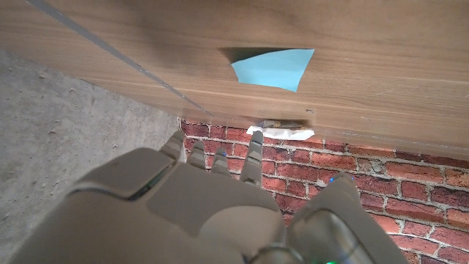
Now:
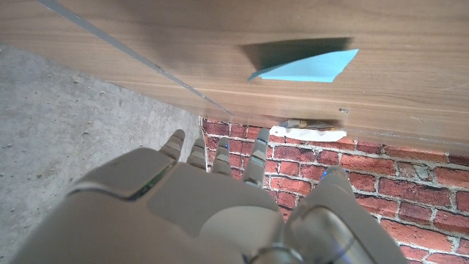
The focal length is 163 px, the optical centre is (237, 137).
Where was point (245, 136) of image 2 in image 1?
[224, 137]
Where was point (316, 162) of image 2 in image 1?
[290, 160]
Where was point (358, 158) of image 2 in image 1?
[326, 156]
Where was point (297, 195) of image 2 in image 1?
[274, 192]
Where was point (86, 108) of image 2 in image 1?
[54, 105]
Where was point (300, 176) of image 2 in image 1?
[276, 174]
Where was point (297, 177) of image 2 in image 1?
[274, 175]
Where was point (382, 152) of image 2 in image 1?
[346, 150]
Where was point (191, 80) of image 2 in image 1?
[172, 79]
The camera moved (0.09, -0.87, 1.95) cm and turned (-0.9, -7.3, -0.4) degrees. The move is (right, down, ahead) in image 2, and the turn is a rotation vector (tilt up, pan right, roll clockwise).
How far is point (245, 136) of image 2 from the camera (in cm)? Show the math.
Same point in image 1: (224, 137)
Lens distortion: small
Corrected for the turn = (224, 137) rotated by (0.9, 7.3, 0.4) degrees = (245, 134)
Parallax in y = 134 − 136 = -2 px, too small to triangulate
Depth ≈ 83.5 cm
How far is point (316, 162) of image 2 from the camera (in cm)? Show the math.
Same point in image 1: (290, 160)
Lens distortion: small
Corrected for the turn = (290, 160) rotated by (0.9, 7.3, 0.4) degrees = (314, 159)
Parallax in y = 159 − 162 = -3 px, too small to triangulate
Depth ≈ 73.3 cm
